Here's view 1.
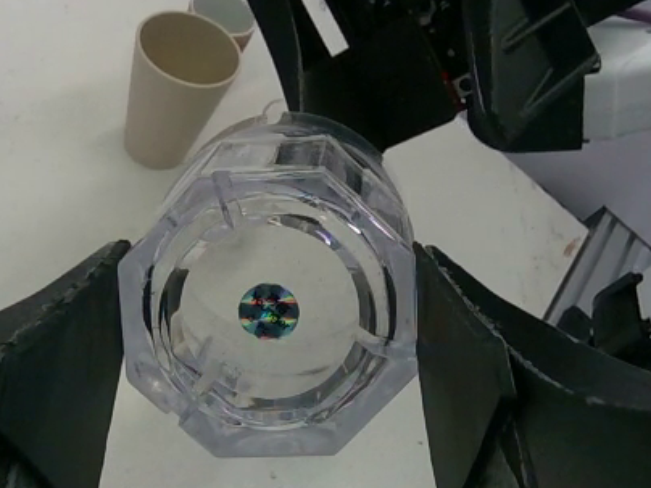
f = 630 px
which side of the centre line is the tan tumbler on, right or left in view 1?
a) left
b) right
a

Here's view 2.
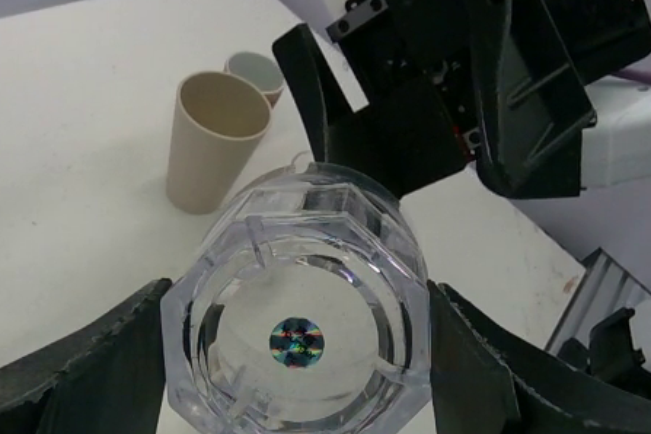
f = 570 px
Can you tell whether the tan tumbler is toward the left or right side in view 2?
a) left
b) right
a

